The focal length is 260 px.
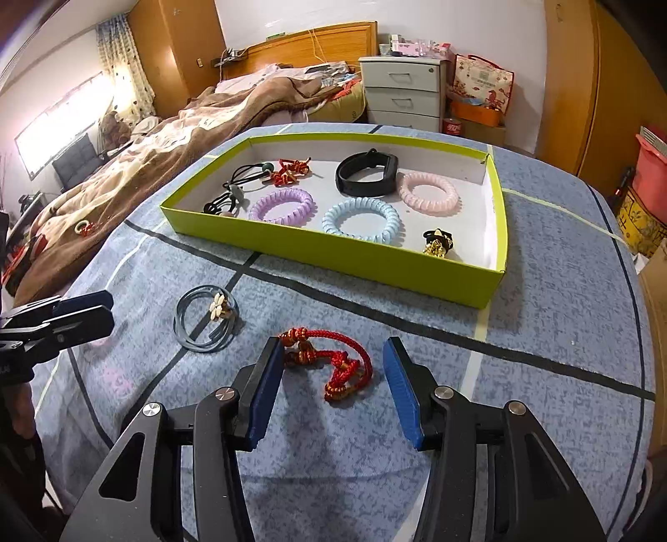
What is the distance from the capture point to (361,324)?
0.133 metres

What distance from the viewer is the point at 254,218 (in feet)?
0.637

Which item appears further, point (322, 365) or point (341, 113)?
point (341, 113)

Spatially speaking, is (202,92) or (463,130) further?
(202,92)

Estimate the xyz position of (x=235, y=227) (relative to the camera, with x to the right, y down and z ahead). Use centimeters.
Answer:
(-6.6, -3.6, 16.4)

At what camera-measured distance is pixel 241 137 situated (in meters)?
0.374

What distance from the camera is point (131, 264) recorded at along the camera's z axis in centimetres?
20.3

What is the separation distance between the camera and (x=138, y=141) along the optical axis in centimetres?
113.2

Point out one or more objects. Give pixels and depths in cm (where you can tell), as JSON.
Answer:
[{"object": "red braided cord bracelet", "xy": [333, 362]}, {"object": "lime-green box", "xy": [495, 195], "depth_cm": 15.1}, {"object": "bed", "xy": [166, 145]}, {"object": "white flower", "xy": [216, 306], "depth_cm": 14.0}]

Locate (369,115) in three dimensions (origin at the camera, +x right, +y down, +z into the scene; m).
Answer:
(0.199, -0.864, 1.136)

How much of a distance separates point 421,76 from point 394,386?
128.4 cm

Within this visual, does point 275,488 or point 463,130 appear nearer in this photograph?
point 275,488

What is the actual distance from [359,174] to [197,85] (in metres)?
2.327

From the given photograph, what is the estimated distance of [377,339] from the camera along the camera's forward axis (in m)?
0.127

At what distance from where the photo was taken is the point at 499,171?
212 mm

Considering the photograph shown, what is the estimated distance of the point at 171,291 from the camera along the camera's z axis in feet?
0.556

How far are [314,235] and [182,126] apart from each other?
1.424m

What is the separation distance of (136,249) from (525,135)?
1866 mm
